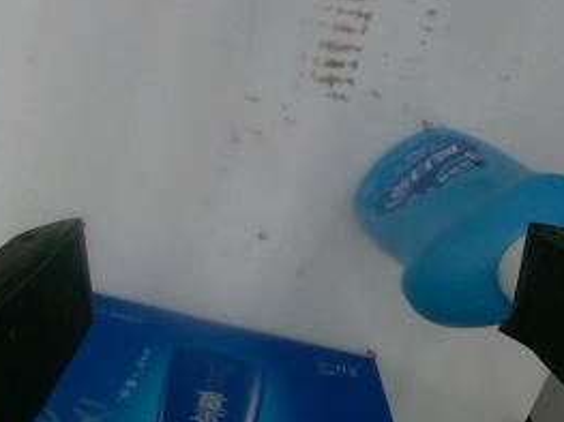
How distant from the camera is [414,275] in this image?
208 mm

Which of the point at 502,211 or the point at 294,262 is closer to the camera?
the point at 502,211

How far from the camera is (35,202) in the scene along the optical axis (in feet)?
1.14

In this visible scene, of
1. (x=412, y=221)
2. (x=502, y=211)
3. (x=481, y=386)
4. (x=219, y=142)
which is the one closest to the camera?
(x=502, y=211)

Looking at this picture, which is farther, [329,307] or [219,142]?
[329,307]

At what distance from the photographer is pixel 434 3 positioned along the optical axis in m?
0.31

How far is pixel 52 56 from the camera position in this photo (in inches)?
12.50

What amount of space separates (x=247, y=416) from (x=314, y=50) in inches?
9.57

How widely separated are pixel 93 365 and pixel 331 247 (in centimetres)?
18.7

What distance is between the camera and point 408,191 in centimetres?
25.9

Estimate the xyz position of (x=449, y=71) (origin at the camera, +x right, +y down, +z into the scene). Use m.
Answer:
(0.115, -0.096, 0.326)

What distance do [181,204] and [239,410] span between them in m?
0.15

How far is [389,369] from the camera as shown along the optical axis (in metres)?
0.39

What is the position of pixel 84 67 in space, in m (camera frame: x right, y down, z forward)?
(-0.141, -0.103, 0.320)

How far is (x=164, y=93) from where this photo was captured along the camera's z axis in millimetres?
326

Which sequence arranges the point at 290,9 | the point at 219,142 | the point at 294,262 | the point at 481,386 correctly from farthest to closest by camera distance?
1. the point at 481,386
2. the point at 294,262
3. the point at 219,142
4. the point at 290,9

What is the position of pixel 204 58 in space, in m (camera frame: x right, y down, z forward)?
(-0.054, -0.107, 0.320)

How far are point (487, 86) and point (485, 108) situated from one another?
15 millimetres

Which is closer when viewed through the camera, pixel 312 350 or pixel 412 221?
pixel 412 221

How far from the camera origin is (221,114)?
1.085 ft

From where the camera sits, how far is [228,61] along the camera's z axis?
1.051 feet

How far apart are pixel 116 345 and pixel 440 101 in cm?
28.1

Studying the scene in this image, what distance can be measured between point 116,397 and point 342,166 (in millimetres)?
214
